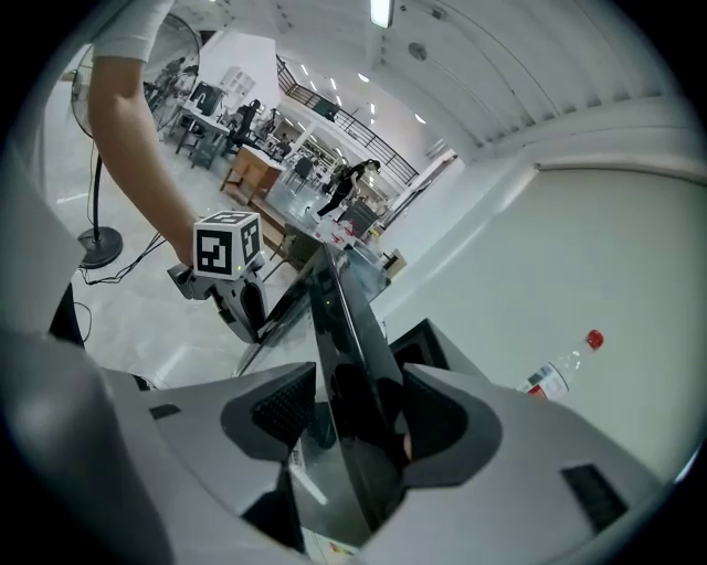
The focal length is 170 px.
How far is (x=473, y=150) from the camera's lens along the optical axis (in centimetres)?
170.1

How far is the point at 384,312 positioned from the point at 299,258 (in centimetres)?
95.2

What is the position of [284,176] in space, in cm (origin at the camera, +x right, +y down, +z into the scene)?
(-178.9, -265.2, 348.5)

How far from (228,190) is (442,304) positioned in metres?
3.006

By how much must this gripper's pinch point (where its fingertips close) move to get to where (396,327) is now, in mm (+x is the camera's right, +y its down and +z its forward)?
(341, 323, 1286)

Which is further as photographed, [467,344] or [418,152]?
[418,152]

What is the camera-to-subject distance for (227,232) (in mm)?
160

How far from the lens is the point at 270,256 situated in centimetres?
182.7

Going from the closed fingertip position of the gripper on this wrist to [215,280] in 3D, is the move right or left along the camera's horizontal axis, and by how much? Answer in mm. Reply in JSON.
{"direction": "left", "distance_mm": 184}

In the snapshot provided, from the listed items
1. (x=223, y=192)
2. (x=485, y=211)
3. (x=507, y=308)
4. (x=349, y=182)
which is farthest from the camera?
(x=349, y=182)

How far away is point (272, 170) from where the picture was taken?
1.878 meters

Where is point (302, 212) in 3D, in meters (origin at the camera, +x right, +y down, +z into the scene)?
(-1.078, -1.396, 3.020)

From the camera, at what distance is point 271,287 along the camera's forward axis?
156.9 centimetres

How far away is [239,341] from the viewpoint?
958 mm

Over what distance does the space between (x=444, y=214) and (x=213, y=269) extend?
6.041 ft

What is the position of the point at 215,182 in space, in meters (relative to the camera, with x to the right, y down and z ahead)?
(-2.126, -1.525, 1.825)

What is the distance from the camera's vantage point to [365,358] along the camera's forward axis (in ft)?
0.342

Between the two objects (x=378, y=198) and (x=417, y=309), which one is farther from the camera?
(x=378, y=198)

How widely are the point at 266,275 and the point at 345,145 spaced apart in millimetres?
6256

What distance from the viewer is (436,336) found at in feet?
0.844

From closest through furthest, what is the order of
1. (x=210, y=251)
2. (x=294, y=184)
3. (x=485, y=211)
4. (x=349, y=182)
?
(x=210, y=251), (x=485, y=211), (x=349, y=182), (x=294, y=184)

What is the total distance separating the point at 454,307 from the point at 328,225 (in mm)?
1735

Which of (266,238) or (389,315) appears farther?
(266,238)

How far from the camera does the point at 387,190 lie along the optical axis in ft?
20.036

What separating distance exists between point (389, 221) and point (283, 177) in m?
3.535

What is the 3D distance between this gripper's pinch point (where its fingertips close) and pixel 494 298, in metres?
1.021

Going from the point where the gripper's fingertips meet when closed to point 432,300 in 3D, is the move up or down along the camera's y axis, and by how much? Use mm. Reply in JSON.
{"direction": "down", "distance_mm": 78}
